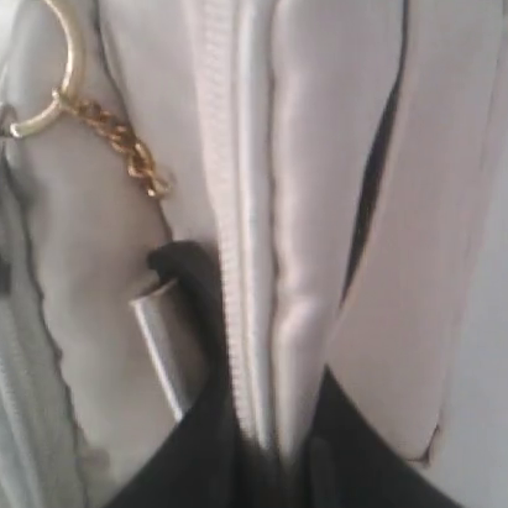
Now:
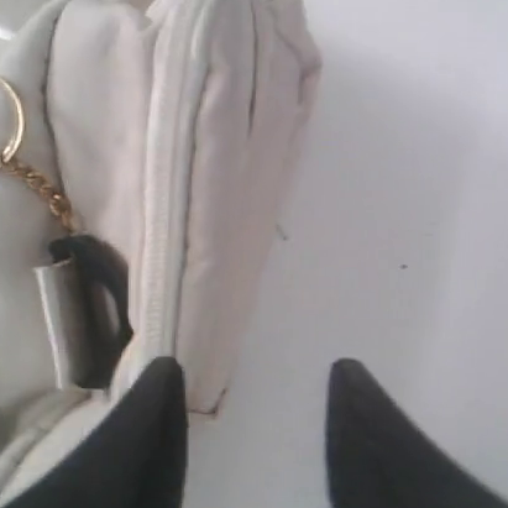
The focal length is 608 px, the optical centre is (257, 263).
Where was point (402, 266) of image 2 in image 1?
out of view
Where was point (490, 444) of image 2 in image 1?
out of view
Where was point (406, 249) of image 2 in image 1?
out of view
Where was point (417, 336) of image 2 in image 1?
out of view
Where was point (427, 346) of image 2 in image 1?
out of view
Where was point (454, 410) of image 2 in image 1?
out of view
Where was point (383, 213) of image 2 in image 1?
out of view
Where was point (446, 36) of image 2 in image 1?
out of view
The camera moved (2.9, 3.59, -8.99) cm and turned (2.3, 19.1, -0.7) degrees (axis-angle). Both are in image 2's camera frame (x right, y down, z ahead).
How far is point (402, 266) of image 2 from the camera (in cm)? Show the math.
Same point in image 1: out of view, so can't triangulate
Depth by eye ≈ 38.8 cm
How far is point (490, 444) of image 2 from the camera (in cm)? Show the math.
Same point in image 1: out of view, so can't triangulate
Depth by eye ≈ 36.8 cm
